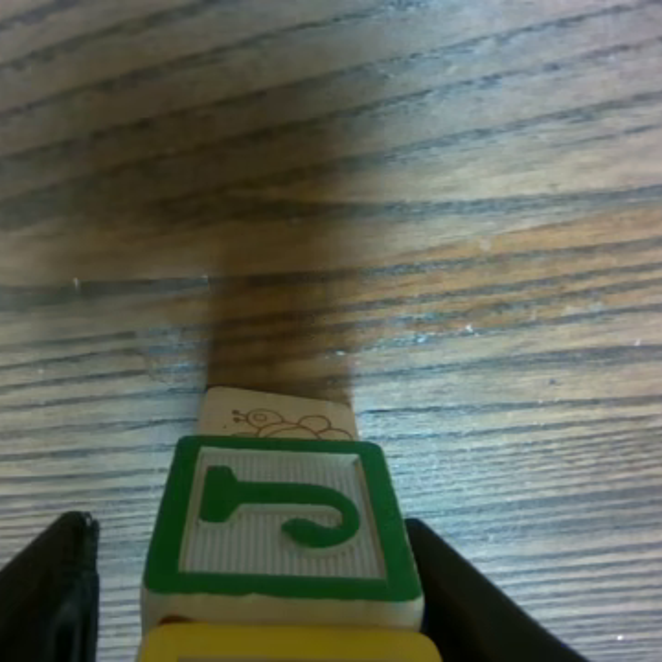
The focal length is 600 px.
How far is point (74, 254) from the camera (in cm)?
10.9
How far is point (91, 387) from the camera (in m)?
0.119
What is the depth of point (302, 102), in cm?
9.8
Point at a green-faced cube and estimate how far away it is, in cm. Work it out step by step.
Location: (280, 545)
Edges: (152, 533), (403, 531)
Apparent span = sqrt((403 - 152)**2 + (533 - 531)**2) = 251 px
True span ~ 3.2 cm
Depth = focal length * true span / apparent span = 600 * 3.2 / 251 = 7.6 cm
